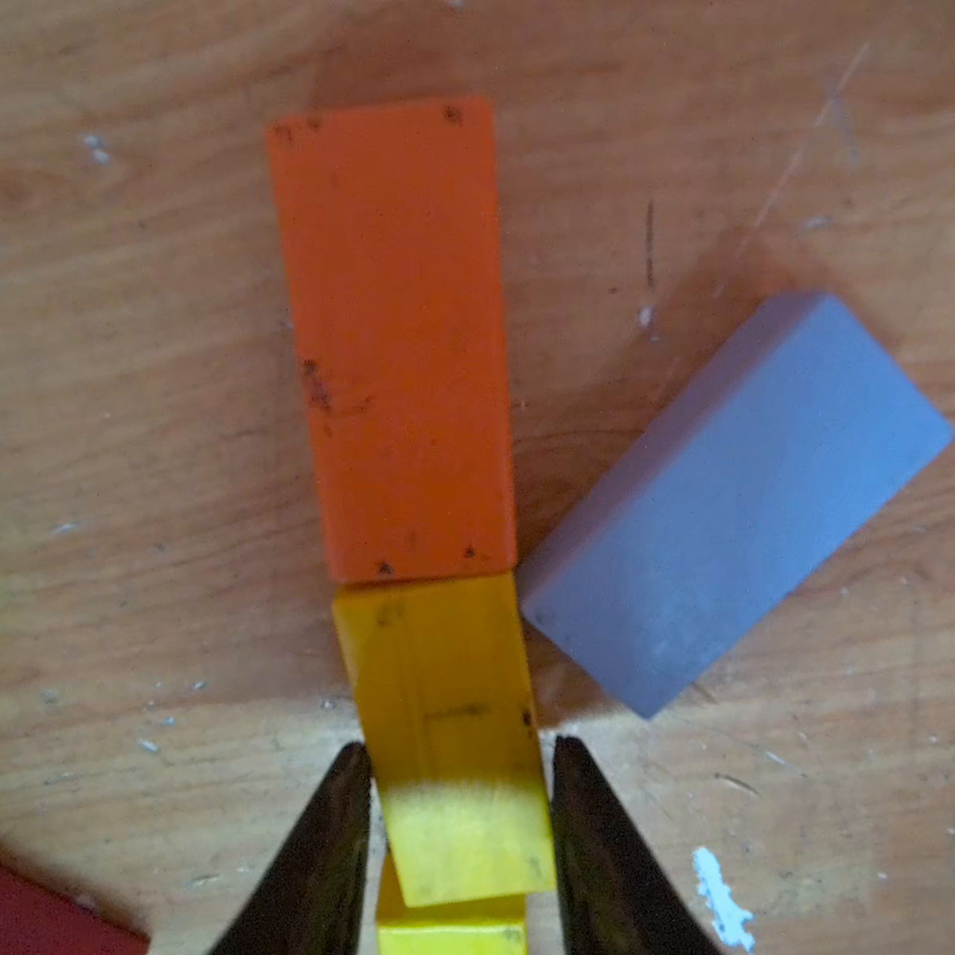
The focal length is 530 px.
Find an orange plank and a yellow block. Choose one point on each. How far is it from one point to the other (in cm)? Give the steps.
Orange plank: at (382, 173), depth: about 6.9 cm
Yellow block: at (430, 641), depth: about 8.5 cm
Difference in the image plane: about 6.1 cm
Depth difference = 8.5 - 6.9 = 1.6 cm
Total distance = sqrt(difference in the image plane^2 + depth difference^2) = sqrt(6.1^2 + 1.6^2) = 6.3 cm
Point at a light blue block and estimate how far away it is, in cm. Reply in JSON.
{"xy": [801, 429], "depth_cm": 7.5}
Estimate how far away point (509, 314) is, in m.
0.088
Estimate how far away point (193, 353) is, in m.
0.091
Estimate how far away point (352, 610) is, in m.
0.084
